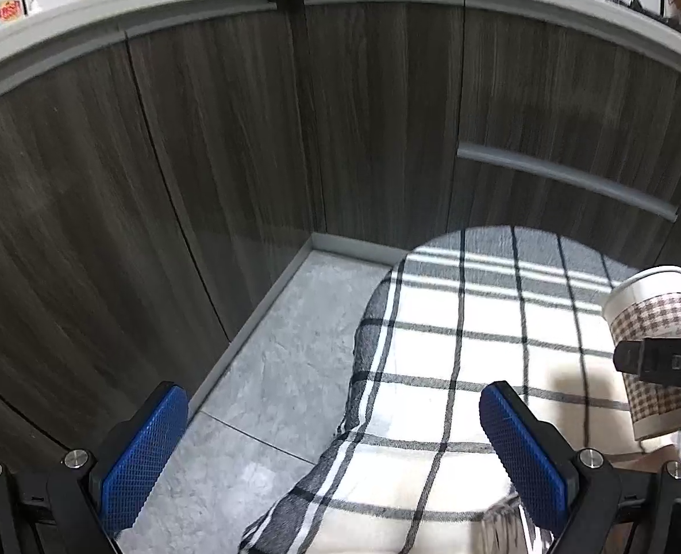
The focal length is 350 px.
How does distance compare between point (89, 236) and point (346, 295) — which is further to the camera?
point (346, 295)

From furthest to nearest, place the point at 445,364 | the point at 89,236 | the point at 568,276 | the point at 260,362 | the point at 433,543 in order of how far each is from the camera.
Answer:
the point at 260,362
the point at 89,236
the point at 568,276
the point at 445,364
the point at 433,543

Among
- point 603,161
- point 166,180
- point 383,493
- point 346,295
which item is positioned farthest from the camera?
point 346,295

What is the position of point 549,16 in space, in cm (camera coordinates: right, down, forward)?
(40.1, -49.7, 44.6)

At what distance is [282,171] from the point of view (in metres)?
0.820

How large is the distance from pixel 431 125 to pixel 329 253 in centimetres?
54.9

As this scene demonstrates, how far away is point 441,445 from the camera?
0.221 m

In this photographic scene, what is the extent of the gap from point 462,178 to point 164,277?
668 mm

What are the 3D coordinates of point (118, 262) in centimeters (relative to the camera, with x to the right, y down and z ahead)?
(-32.1, -2.3, 43.8)

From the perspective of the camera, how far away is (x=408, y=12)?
0.559 metres

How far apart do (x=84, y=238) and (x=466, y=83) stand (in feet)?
2.418

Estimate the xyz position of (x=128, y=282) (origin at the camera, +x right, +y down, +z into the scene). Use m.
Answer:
(-0.321, 0.007, 0.466)

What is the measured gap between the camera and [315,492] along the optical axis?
0.201m

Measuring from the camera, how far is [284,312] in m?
0.967

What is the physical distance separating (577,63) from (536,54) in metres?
0.088

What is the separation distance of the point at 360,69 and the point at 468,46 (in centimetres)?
24.4

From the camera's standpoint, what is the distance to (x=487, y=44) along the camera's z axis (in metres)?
0.545

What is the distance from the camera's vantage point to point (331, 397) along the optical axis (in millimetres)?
782

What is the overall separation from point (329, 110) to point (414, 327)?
2.182 ft

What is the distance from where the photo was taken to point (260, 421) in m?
0.737

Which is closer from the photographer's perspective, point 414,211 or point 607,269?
point 607,269

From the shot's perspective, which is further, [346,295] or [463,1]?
[346,295]

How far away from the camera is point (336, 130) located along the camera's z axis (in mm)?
817
